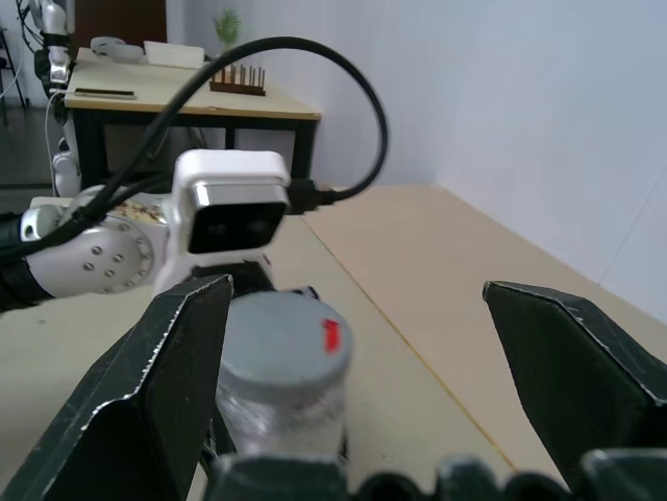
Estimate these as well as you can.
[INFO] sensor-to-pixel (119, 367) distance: 2.4in
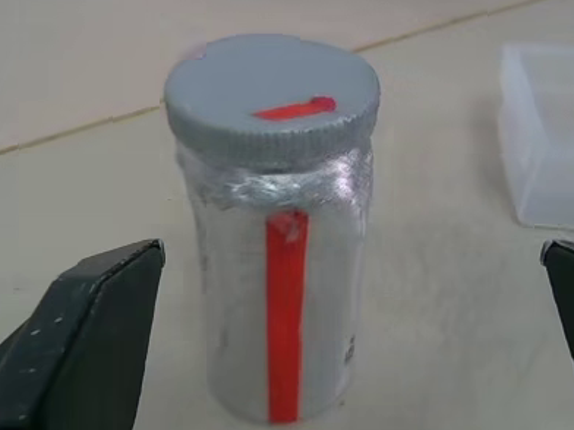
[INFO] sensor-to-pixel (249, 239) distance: 5.1in
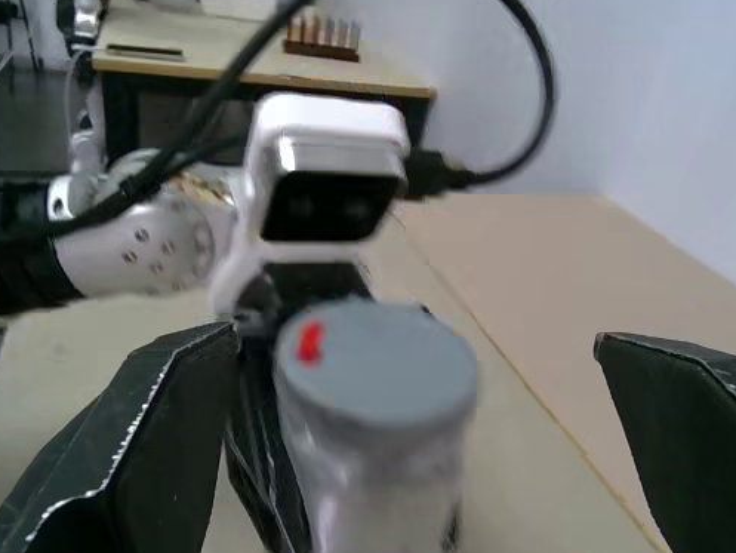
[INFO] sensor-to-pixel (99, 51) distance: 48.1in
